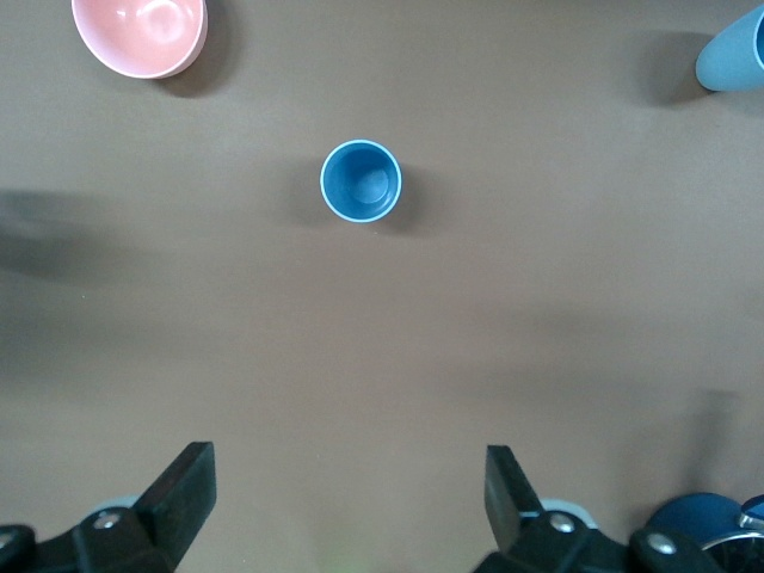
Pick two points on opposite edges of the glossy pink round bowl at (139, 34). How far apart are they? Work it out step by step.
True size: about 12.6 cm
Opposite edges: (81, 39), (205, 39)
Size in pixels = 205 - 81 = 124 px
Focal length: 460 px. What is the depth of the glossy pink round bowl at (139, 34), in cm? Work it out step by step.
Depth = focal length * true size / size in pixels = 460 * 12.6 / 124 = 46.7 cm
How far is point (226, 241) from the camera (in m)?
0.57
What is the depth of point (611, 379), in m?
0.59
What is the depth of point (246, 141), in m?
0.54
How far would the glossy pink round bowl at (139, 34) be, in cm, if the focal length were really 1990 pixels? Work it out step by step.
Depth = focal length * true size / size in pixels = 1990 * 12.6 / 124 = 202.2 cm
